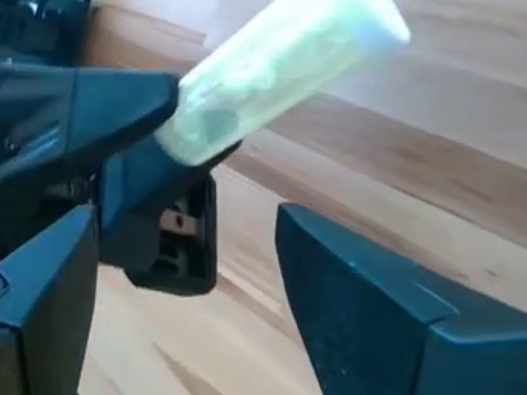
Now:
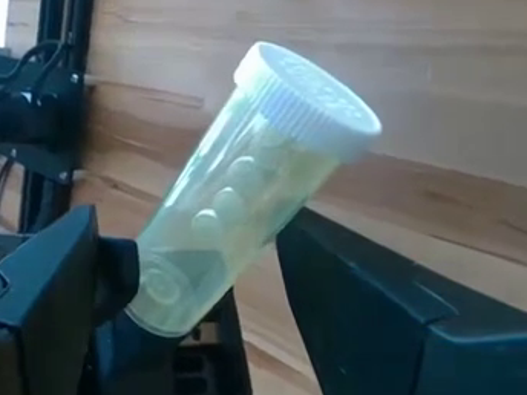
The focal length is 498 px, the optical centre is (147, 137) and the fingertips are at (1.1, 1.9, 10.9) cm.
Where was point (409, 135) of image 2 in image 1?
[392, 93]
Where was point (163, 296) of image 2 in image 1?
[187, 131]
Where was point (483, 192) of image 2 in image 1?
[445, 152]
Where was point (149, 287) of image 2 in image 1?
[177, 121]
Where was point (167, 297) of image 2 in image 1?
[191, 133]
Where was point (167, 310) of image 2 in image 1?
[188, 144]
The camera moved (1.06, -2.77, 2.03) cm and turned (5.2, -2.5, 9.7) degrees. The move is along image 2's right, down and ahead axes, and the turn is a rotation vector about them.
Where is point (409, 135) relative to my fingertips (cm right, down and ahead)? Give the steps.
Same point in image 1: (392, 93)
Lens distortion: small
Without the rotation = (392, 93) rotated by (-5.2, 2.5, -9.7) degrees = (410, 95)
Parallax in y = 95 - 135 = -40 px
Pixels from centre = 95 - 137 = -42 px
Depth = (focal length * move down - pixels from centre * move ahead) / parallax = (498 * (-2.77) - (-42) * 2.03) / (-40) = (-1379.46 - (-85.26)) / (-40) = -1294.2 / (-40) = 32.4 cm
Right of the camera: about 17.2 cm
Down from the camera: about -0.1 cm
Offset = (right, down, depth) - fingertips = (17.2, -0.1, 32.4) - (1.1, 1.9, 10.9) = (16.1, -2.0, 21.5) cm
Between the fingers? no
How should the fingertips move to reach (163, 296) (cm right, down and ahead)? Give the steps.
Same point in image 1: (187, 131)
Lens distortion: small
Without the rotation = (187, 131) rotated by (-5.2, 2.5, -9.7) degrees = (211, 168)
Parallax in y = 168 - 296 = -128 px
Pixels from centre = 168 - 137 = 31 px
Depth = (focal length * move down - pixels from centre * move ahead) / parallax = (498 * (-2.77) - 31 * 2.03) / (-128) = (-1379.46 - 62.93) / (-128) = -1442.39 / (-128) = 11.3 cm
Right of the camera = (x - centre x) * depth / focal length = (163 - 147) * 11.3 / 498 = 0.4 cm
Down from the camera = (y - centre y) * depth / focal length = (296 - 137) * 11.3 / 498 = 3.6 cm
Offset = (right, down, depth) - fingertips = (0.4, 3.6, 11.3) - (1.1, 1.9, 10.9) = (-0.7, 1.7, 0.4) cm
Between the fingers? maybe
